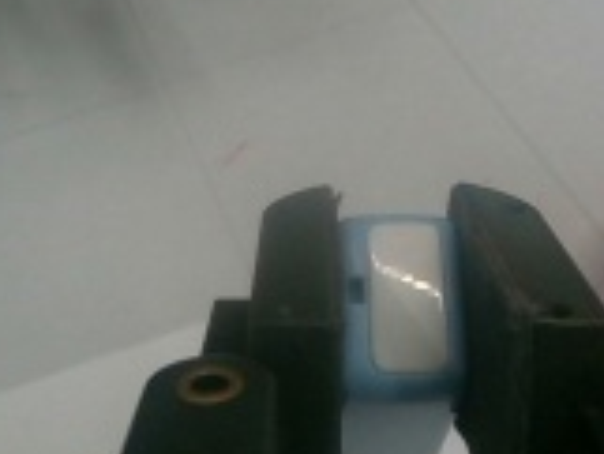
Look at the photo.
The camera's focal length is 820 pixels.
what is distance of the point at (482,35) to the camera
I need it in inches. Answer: roughly 10.7 in
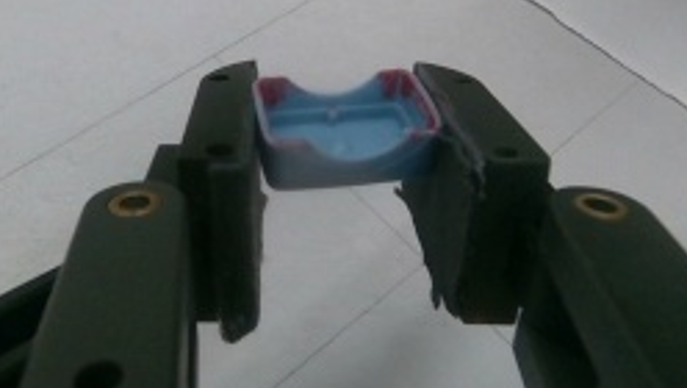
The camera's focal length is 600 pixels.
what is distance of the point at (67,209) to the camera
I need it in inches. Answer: roughly 6.1 in
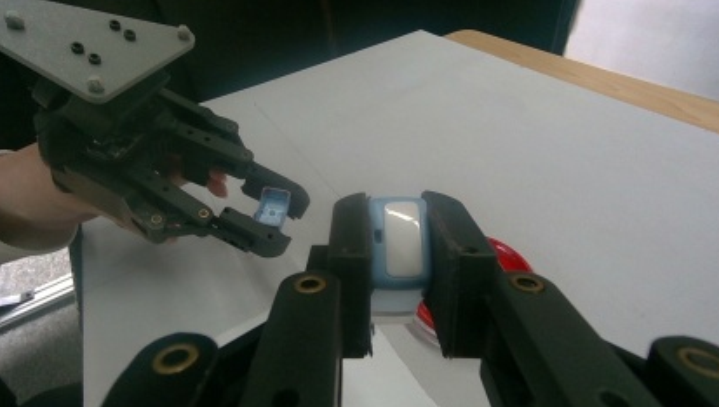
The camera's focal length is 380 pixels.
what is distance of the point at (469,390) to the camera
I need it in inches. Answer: roughly 7.6 in
